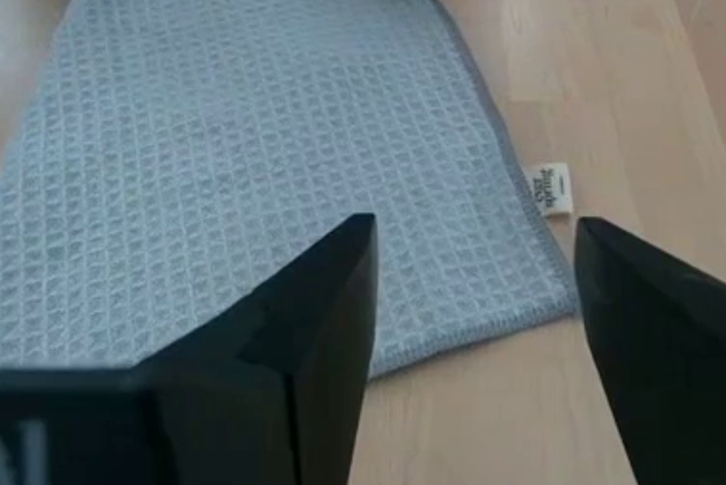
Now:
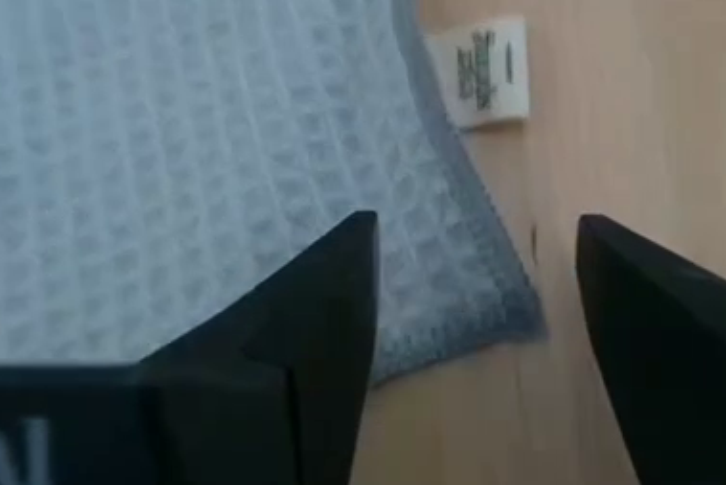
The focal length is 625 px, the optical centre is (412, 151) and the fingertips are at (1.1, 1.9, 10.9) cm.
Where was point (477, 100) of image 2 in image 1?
[546, 203]
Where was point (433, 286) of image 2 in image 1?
[533, 289]
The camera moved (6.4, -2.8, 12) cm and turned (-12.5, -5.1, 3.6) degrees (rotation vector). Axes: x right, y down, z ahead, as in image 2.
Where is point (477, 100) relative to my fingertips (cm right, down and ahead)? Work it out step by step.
Match in image 1: (546, 203)
Lens distortion: small
Corrected for the turn = (546, 203) rotated by (12.5, 5.1, -3.6) degrees = (606, 55)
Disparity in x = 606 − 477 = 129 px
Pixels from centre = 606 − 412 = 194 px
Depth = (focal length × move right − pixels from centre × move ahead) ÷ disparity = (625 × 6.4 − 194 × 12) ÷ 129 = (4000 − 2328) ÷ 129 = 1672 ÷ 129 = 13.0 cm
Right of the camera = (x − centre x) × depth ÷ focal length = (477 − 412) × 13.0 ÷ 625 = 1.4 cm
Down from the camera = (y − centre y) × depth ÷ focal length = (100 − 151) × 13.0 ÷ 625 = -1.1 cm
From the fingertips = (right, down, depth) − fingertips = (1.4, -1.1, 13.0) − (1.1, 1.9, 10.9) = (0.3, -3.0, 2.1) cm
Would closing now pinch that exact spot? no
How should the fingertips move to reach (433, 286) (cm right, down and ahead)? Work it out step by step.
Match in image 1: (533, 289)
Lens distortion: small
Corrected for the turn = (533, 289) rotated by (12.5, 5.1, -3.6) degrees = (593, 142)
Disparity in x = 593 − 433 = 160 px
Pixels from centre = 593 − 412 = 181 px
Depth = (focal length × move right − pixels from centre × move ahead) ÷ disparity = (625 × 6.4 − 181 × 12) ÷ 160 = (4000 − 2172) ÷ 160 = 1828 ÷ 160 = 11.4 cm
Right of the camera = (x − centre x) × depth ÷ focal length = (433 − 412) × 11.4 ÷ 625 = 0.4 cm
Down from the camera = (y − centre y) × depth ÷ focal length = (286 − 151) × 11.4 ÷ 625 = 2.5 cm
From the fingertips = (right, down, depth) − fingertips = (0.4, 2.5, 11.4) − (1.1, 1.9, 10.9) = (-0.7, 0.6, 0.5) cm
Would closing now pinch that exact spot? yes
